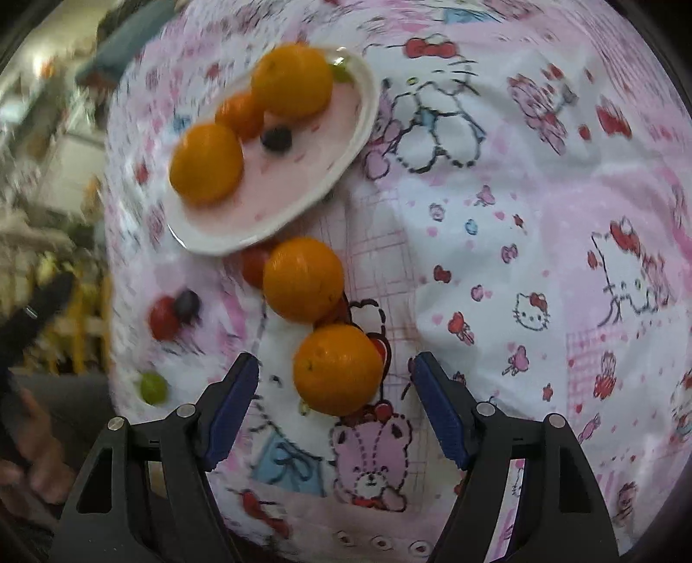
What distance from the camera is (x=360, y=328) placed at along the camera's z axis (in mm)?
138

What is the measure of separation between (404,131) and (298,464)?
0.20 m

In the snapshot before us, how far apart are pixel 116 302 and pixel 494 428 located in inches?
13.77

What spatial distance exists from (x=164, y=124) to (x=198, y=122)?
0.11m

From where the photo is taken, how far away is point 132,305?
219 mm

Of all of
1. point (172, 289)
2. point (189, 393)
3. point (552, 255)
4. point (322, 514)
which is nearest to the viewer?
point (552, 255)

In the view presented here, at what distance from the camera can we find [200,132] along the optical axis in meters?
0.15

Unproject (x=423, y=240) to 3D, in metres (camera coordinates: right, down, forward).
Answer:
(0.041, -0.022, 0.119)

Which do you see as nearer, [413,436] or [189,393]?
[413,436]

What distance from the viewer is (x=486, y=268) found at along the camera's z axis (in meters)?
0.11

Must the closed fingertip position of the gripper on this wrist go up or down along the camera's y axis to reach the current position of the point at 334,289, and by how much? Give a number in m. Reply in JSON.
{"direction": "up", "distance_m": 0.036}

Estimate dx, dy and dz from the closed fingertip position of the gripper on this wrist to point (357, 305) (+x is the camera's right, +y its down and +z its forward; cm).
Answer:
(1.1, -2.7, 1.0)

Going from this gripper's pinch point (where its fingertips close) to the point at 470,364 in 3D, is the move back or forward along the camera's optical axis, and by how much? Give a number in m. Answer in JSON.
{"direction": "back", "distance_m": 0.029}

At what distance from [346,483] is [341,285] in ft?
0.36

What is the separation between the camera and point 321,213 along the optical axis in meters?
0.15

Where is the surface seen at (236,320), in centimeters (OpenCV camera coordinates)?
(-6.9, 2.2, 17.6)

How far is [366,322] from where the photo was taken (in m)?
0.14

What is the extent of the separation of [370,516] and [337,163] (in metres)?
0.19

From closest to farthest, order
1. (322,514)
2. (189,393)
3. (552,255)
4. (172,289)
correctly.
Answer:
(552,255) < (322,514) < (189,393) < (172,289)

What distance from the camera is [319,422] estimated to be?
135 mm

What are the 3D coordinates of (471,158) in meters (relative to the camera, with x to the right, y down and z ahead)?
(0.070, -0.067, 0.113)

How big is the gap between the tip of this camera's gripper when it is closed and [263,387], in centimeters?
5.9

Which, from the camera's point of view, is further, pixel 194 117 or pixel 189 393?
pixel 194 117

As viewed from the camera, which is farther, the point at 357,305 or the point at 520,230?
the point at 357,305

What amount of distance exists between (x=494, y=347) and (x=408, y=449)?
0.06 metres

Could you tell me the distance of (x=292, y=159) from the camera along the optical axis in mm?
174

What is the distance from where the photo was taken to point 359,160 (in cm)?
14.2
